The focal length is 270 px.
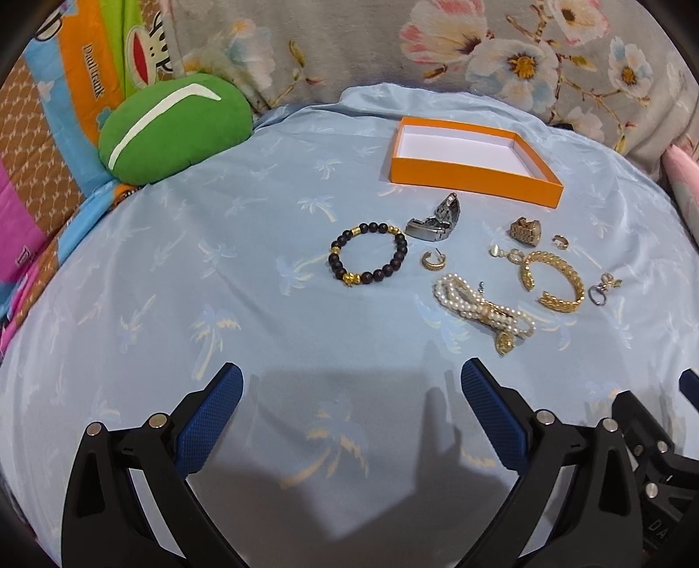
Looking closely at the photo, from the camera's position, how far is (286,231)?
23.2 cm

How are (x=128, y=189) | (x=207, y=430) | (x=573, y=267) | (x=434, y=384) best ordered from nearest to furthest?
1. (x=207, y=430)
2. (x=434, y=384)
3. (x=573, y=267)
4. (x=128, y=189)

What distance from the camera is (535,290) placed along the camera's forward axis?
0.542ft

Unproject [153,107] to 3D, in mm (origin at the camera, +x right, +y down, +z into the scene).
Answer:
(-395, -354, 343)

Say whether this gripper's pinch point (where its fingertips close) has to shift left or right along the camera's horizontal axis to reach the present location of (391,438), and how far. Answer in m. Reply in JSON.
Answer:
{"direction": "right", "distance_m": 0.020}

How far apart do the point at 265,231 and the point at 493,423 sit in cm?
22.4

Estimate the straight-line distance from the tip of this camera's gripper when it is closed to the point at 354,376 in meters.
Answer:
0.016

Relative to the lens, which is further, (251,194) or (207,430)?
(251,194)

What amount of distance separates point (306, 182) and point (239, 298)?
17.6cm

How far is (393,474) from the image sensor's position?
100 millimetres

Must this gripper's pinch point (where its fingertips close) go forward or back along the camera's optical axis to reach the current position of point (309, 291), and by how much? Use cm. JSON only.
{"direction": "forward", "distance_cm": 5.0}

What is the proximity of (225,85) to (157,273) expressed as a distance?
0.522 m

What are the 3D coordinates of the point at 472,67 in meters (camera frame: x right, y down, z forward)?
(0.254, -0.446, 0.378)

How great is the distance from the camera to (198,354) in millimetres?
149

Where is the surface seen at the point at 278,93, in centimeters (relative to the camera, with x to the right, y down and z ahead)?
(-16.4, -44.0, 49.6)

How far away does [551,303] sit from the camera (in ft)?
0.498

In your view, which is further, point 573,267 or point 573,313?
point 573,267

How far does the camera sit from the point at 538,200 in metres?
0.245

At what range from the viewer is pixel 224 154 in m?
0.407

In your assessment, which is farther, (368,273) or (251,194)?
(251,194)

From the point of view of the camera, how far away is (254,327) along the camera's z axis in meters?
0.162

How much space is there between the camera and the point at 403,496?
0.300ft

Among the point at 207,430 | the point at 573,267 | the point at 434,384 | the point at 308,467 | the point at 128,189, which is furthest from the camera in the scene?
the point at 128,189

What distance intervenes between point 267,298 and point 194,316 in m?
0.057

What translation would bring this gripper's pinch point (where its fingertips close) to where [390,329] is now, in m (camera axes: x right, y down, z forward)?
(0.024, -0.008, 0.025)

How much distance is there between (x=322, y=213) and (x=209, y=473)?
0.738 ft

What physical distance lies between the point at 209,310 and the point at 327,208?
0.476ft
